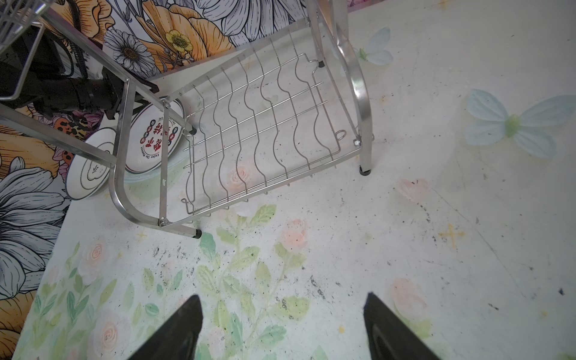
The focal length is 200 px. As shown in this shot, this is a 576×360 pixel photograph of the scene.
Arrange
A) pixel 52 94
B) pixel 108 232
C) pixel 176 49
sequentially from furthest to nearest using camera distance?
1. pixel 176 49
2. pixel 108 232
3. pixel 52 94

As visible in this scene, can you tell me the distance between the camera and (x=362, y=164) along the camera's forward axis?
0.282 meters

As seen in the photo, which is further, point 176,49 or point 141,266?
point 176,49

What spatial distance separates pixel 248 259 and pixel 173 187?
0.228m

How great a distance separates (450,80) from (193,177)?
46.2 centimetres

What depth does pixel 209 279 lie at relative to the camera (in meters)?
0.332

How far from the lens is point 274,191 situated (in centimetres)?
34.0

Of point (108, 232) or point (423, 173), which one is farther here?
point (108, 232)

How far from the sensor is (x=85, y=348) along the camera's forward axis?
37.5 centimetres

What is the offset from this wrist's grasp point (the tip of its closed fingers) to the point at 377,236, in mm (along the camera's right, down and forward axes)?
(126, 10, 175)

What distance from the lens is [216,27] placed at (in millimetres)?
494

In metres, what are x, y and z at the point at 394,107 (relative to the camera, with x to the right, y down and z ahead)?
(0.175, -0.117, 0.315)

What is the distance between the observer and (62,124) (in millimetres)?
560

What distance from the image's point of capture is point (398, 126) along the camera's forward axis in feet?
0.997

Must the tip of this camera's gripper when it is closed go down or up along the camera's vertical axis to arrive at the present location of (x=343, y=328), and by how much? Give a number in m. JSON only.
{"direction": "down", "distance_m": 0.113}

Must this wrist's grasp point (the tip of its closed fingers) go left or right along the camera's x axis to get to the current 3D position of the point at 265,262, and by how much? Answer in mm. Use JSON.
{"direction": "left", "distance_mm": 27}

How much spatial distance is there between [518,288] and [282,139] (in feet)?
1.127

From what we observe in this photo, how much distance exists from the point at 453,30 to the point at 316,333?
0.472m

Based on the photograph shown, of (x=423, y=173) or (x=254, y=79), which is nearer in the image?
(x=423, y=173)

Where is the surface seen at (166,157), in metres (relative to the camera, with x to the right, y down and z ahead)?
(-0.198, -0.049, 0.341)

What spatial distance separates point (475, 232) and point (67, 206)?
0.886m

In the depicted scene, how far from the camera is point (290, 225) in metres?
0.314

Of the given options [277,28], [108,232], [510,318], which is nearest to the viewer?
[510,318]

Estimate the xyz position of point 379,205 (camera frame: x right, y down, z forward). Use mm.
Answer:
(135, 22, 280)

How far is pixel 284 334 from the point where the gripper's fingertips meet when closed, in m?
0.221

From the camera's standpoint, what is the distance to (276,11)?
453 millimetres

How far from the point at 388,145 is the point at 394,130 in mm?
25
